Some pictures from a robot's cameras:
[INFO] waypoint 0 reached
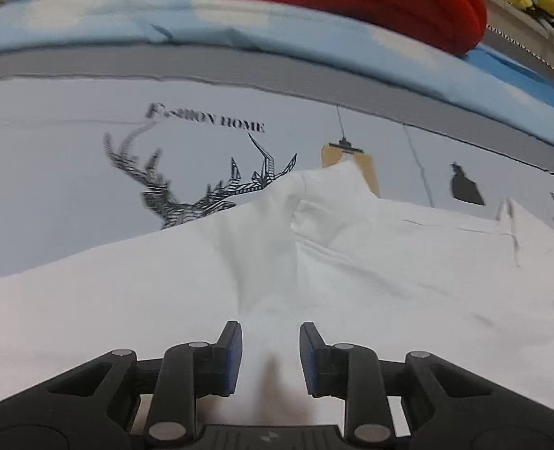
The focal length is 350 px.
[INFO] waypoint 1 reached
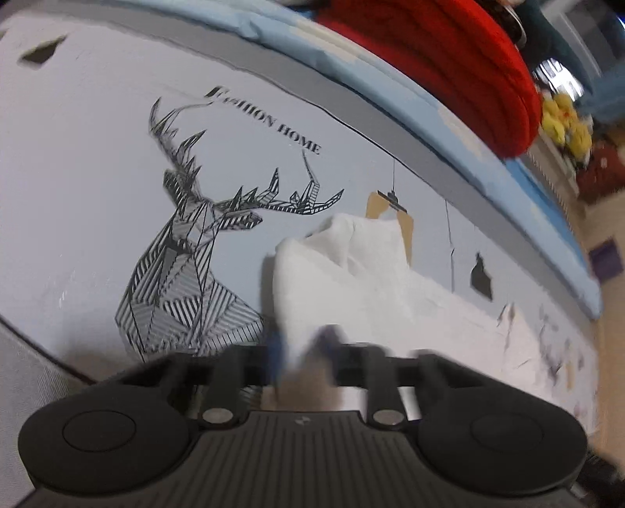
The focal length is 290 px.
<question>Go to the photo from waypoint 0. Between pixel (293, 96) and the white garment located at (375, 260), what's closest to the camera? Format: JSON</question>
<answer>{"result": "white garment located at (375, 260)"}</answer>
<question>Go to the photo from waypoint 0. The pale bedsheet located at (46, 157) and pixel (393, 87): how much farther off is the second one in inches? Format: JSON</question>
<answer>{"result_in": 8.1}</answer>
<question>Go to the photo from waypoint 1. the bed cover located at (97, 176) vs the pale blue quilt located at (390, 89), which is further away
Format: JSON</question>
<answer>{"result": "pale blue quilt"}</answer>
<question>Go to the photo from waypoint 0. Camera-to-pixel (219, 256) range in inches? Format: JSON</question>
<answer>{"result_in": 10.6}</answer>
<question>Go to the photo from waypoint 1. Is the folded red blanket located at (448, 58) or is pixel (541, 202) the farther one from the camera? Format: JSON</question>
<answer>{"result": "pixel (541, 202)"}</answer>
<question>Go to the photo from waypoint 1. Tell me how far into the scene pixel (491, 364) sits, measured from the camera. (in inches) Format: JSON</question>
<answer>{"result_in": 10.8}</answer>
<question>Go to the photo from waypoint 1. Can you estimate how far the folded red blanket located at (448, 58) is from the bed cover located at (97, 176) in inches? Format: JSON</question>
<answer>{"result_in": 23.2}</answer>
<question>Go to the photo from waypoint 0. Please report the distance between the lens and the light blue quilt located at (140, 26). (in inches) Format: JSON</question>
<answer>{"result_in": 16.2}</answer>
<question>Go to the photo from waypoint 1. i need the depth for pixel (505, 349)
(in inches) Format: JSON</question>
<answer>{"result_in": 11.8}</answer>
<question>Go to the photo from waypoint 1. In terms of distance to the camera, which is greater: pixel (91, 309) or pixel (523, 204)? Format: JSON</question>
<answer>{"result": "pixel (523, 204)"}</answer>
